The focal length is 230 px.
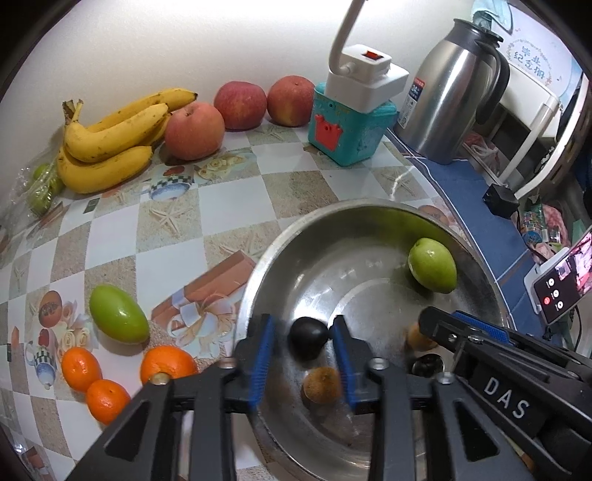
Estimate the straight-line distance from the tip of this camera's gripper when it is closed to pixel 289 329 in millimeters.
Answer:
19

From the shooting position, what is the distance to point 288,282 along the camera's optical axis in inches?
6.21

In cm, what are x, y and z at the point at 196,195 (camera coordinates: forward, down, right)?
(19.9, -6.3, -10.0)

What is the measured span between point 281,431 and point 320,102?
0.947 feet

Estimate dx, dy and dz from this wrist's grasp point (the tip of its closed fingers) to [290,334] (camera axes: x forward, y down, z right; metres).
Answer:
(0.013, 0.013, -0.006)

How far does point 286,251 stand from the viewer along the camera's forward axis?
5.93 inches

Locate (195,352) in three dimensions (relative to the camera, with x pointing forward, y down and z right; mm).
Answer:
(138, 64, -73)

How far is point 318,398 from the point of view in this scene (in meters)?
0.121

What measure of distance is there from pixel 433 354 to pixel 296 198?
182mm

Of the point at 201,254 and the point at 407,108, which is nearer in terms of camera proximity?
the point at 201,254

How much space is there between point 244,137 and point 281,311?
0.749ft

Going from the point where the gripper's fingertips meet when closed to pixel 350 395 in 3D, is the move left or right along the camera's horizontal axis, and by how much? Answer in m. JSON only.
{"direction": "right", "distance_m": 0.018}

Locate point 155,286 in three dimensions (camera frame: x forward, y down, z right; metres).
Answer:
(0.154, 0.021, -0.114)

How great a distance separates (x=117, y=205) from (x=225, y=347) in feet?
0.631

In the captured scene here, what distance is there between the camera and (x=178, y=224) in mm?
182

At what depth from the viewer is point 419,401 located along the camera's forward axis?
0.063m

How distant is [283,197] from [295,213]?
0.022m

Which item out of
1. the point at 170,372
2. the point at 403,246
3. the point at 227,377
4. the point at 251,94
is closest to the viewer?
the point at 227,377

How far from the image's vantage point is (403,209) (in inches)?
7.24

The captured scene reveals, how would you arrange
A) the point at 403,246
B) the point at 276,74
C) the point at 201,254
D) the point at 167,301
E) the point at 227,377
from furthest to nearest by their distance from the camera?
the point at 276,74 > the point at 403,246 > the point at 201,254 > the point at 167,301 > the point at 227,377

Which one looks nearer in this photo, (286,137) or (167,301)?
(167,301)

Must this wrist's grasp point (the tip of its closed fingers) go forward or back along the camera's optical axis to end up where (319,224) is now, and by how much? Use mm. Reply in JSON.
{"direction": "forward", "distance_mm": 35}

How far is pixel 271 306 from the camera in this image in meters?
0.143

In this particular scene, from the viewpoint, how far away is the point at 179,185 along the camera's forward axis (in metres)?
0.202

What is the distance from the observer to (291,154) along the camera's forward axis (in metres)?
0.246

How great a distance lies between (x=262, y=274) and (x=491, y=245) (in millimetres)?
307
